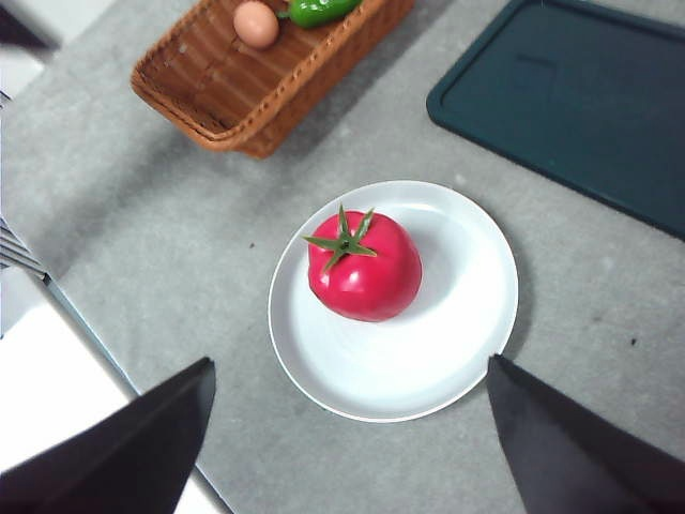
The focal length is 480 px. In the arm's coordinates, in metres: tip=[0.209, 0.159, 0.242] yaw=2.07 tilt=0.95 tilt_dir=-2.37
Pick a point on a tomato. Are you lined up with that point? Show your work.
Tomato: at (365, 268)
Spot straight below the gripper: (471, 471)
Error right in the picture ≈ -0.046 m
Error up in the picture ≈ 0.113 m
Picture right, in the arm's axes = (cos(yaw), sin(yaw)) = (cos(2.07), sin(2.07)) = (-0.479, 0.878)
Picture up, in the arm's axes = (-sin(yaw), cos(yaw)) = (-0.878, -0.479)
Move = error right · picture right + error up · picture up = -0.046 · (-0.479, 0.878) + 0.113 · (-0.878, -0.479) = (-0.077, -0.095) m
Goal = tip + move = (0.209, 0.159) + (-0.077, -0.095) = (0.132, 0.064) m
Distance to move = √((-0.077)² + (-0.095)²) = 0.122 m
Lined up (within 0.02 m)? 0.122 ≥ 0.02, so no
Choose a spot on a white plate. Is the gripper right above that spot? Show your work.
White plate: at (400, 368)
Spot straight below the gripper: (471, 471)
Error right in the picture ≈ -0.041 m
Error up in the picture ≈ 0.065 m
Picture right, in the arm's axes = (cos(yaw), sin(yaw)) = (cos(2.07), sin(2.07)) = (-0.479, 0.878)
Picture up, in the arm's axes = (-sin(yaw), cos(yaw)) = (-0.878, -0.479)
Move = error right · picture right + error up · picture up = -0.041 · (-0.479, 0.878) + 0.065 · (-0.878, -0.479) = (-0.037, -0.067) m
Goal = tip + move = (0.209, 0.159) + (-0.037, -0.067) = (0.172, 0.092) m
Distance to move = √((-0.037)² + (-0.067)²) = 0.077 m
Lined up (within 0.02 m)? 0.077 ≥ 0.02, so no
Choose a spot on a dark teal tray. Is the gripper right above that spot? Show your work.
Dark teal tray: at (569, 86)
Spot straight below the gripper: (471, 471)
Error right in the picture ≈ 0.112 m
Error up in the picture ≈ 0.280 m
Picture right, in the arm's axes = (cos(yaw), sin(yaw)) = (cos(2.07), sin(2.07)) = (-0.479, 0.878)
Picture up, in the arm's axes = (-sin(yaw), cos(yaw)) = (-0.878, -0.479)
Move = error right · picture right + error up · picture up = 0.112 · (-0.479, 0.878) + 0.280 · (-0.878, -0.479) = (-0.299, -0.036) m
Goal = tip + move = (0.209, 0.159) + (-0.299, -0.036) = (-0.090, 0.123) m
Distance to move = √((-0.299)² + (-0.036)²) = 0.301 m
Lined up (within 0.02 m)? 0.301 ≥ 0.02, so no
